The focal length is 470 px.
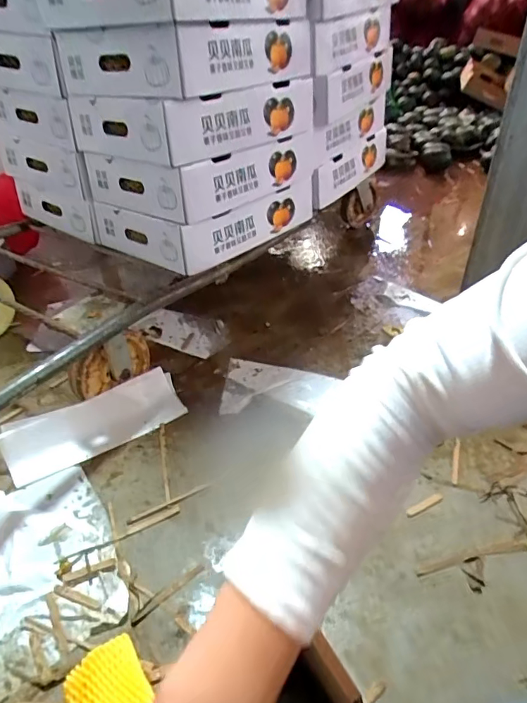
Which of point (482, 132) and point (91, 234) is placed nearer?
point (91, 234)

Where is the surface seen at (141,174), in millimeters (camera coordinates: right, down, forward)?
(-193, -280, 737)

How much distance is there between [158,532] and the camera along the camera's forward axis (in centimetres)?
58.6

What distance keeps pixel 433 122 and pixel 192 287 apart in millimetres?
1806

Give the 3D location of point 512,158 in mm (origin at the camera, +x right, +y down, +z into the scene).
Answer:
(288, -223, 539)

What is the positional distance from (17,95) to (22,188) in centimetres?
19.8

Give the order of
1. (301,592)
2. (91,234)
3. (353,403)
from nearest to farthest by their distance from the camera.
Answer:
(301,592) → (353,403) → (91,234)

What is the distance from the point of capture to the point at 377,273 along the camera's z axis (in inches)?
43.18

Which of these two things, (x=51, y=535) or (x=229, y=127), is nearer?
(x=51, y=535)

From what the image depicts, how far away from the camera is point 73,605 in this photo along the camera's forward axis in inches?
20.20

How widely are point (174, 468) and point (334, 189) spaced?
67.6 cm

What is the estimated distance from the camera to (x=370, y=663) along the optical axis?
46.7 cm

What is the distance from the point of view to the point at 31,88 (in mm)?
799

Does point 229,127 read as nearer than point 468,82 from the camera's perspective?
Yes

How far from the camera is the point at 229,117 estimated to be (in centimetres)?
70.2

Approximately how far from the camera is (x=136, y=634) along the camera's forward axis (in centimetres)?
48.9

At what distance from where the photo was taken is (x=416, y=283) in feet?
3.438

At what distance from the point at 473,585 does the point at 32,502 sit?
56.4 cm

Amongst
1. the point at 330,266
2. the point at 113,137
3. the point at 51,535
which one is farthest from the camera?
the point at 330,266

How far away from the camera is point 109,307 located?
70.2cm

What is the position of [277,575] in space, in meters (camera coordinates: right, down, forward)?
(0.007, 0.120, 0.250)

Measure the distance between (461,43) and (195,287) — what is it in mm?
2342

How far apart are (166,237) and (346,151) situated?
1.571 feet
